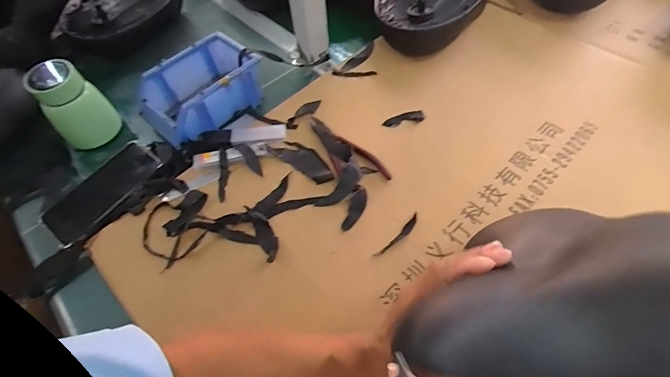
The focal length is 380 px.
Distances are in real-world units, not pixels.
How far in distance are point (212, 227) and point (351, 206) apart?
0.179 meters

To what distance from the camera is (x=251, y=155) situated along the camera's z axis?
0.545m

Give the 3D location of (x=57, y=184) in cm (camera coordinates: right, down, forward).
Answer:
(-41.7, -0.6, 56.6)

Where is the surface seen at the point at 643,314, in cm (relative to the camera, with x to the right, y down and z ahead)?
(19.0, 7.8, 23.2)

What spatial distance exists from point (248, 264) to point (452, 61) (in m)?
0.462

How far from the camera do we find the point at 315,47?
2.113 ft

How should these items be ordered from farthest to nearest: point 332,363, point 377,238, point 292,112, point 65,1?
point 65,1 > point 292,112 > point 377,238 > point 332,363

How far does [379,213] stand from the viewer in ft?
1.578

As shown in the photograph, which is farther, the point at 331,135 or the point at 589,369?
the point at 331,135

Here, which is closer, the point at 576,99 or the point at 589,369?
the point at 589,369

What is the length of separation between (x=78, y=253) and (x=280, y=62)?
42.2 cm

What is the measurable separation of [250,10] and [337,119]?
393 mm

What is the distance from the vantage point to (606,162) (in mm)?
502

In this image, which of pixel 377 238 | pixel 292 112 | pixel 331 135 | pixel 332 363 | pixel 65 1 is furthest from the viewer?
pixel 65 1

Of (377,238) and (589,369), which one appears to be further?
(377,238)

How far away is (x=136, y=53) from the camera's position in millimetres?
746

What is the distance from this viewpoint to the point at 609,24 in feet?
2.241

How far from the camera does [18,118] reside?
0.564 metres

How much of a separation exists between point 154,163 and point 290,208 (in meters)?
0.221

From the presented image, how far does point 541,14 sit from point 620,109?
0.255 meters

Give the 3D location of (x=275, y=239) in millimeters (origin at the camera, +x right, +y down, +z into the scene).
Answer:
(-75, 64, 470)

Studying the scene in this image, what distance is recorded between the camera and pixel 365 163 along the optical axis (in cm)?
52.5

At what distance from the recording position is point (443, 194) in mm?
492
